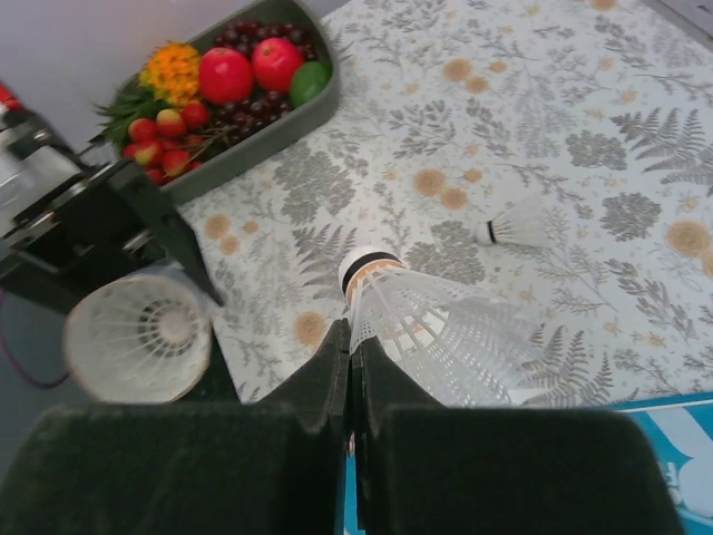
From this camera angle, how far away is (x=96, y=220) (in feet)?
0.96

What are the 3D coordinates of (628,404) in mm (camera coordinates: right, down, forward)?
(258, 125, 410)

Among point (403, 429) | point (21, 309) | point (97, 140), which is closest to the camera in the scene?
point (403, 429)

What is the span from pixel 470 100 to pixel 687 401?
425mm

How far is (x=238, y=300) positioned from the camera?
1.885ft

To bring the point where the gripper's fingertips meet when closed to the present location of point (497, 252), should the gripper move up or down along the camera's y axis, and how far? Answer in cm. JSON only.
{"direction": "up", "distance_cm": 4.2}

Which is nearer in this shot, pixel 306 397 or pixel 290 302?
pixel 306 397

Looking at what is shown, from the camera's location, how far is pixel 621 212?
0.48m

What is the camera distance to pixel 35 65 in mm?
627

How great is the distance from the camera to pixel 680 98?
512mm

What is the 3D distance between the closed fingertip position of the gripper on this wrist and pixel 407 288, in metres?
0.02

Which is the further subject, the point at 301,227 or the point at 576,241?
the point at 301,227

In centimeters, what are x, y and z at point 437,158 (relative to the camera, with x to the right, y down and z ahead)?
(10.5, -14.8, 56.9)

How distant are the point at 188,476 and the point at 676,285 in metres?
0.53

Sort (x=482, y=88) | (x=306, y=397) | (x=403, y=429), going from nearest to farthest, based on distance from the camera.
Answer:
1. (x=403, y=429)
2. (x=306, y=397)
3. (x=482, y=88)

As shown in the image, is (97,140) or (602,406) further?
(97,140)

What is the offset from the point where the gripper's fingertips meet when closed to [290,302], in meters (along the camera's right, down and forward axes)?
(-0.083, 0.019, 0.404)

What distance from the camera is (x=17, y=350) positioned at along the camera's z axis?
0.65m

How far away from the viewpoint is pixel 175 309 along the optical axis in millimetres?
243

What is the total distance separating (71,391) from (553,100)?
75.1 centimetres

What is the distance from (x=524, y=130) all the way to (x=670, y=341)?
29.3cm

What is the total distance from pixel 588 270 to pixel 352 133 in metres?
0.36

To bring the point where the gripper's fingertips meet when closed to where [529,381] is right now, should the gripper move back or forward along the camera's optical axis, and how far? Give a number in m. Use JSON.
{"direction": "forward", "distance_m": 0.299}

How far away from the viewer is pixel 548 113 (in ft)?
1.80

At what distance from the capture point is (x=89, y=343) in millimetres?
217

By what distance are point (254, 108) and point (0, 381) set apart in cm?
54.7

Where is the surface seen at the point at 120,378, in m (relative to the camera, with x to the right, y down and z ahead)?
(-0.122, 0.055, 0.224)
